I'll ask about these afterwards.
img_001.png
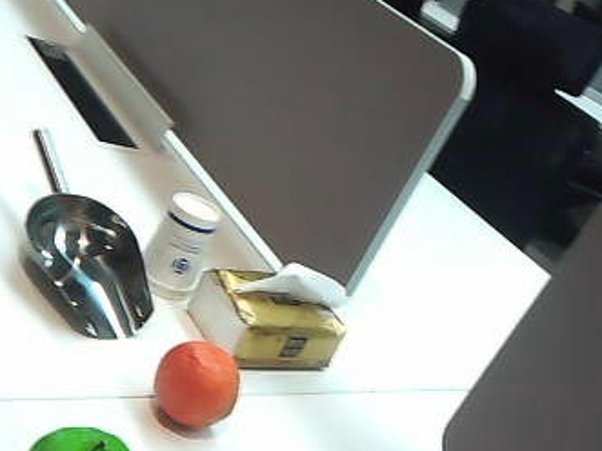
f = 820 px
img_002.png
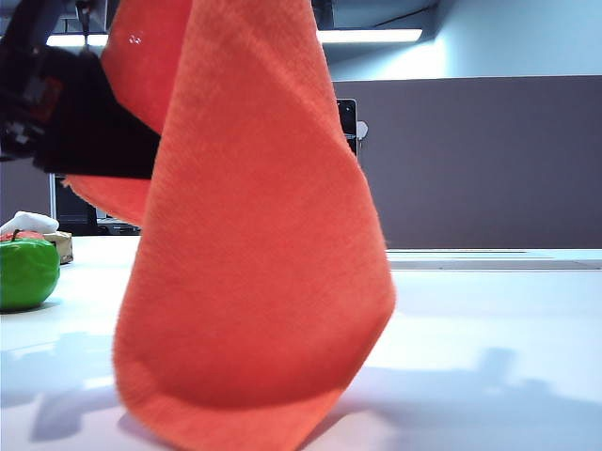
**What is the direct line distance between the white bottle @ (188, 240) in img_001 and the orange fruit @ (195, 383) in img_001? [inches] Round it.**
9 inches

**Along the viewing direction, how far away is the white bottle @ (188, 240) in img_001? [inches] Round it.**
34 inches

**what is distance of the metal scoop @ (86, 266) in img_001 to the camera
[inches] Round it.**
32 inches

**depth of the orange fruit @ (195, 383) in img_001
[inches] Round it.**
26 inches

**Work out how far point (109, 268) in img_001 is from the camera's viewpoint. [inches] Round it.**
32 inches

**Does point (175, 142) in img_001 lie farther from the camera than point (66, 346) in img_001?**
yep

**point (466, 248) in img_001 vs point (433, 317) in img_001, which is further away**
point (466, 248) in img_001

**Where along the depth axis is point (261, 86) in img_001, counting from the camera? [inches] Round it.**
43 inches

